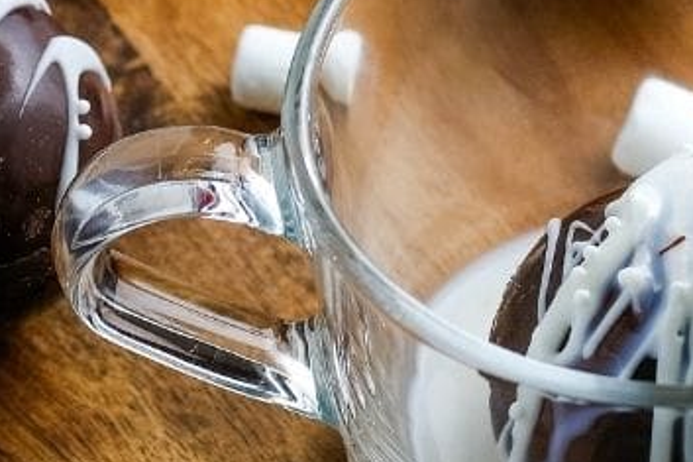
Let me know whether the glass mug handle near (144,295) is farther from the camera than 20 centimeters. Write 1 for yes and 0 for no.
1

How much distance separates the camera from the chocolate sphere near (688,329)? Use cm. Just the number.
51.1

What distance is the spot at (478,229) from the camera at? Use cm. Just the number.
58.3

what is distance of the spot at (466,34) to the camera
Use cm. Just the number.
58.2

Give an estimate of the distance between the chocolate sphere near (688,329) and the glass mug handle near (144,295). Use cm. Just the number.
8.1

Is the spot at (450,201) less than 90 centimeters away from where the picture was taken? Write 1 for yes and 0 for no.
1

